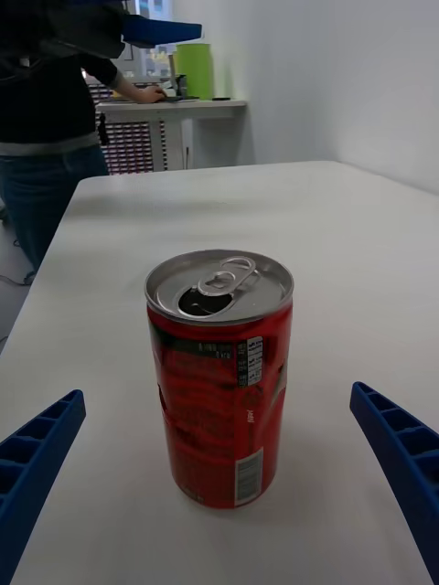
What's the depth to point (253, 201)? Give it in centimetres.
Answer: About 58.3 centimetres.
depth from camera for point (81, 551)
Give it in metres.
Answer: 0.143 metres from the camera.
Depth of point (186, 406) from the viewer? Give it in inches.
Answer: That's 5.1 inches.
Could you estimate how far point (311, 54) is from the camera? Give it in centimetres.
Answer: 92.1 centimetres or so.
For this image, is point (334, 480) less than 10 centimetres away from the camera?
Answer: no
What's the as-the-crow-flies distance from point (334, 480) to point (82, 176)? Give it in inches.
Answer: It comes to 43.0 inches.
